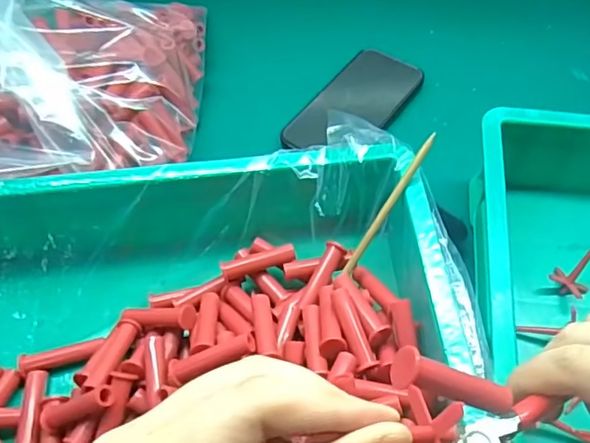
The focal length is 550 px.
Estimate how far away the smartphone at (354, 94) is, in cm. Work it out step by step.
Edges: (290, 149), (386, 54)
True size parallel to the image plane ≈ 12.5 cm
Apparent size = sqrt((386 - 290)^2 + (149 - 54)^2) = 135 px
Depth = focal length * true size / apparent size = 550 * 12.5 / 135 = 50.9 cm
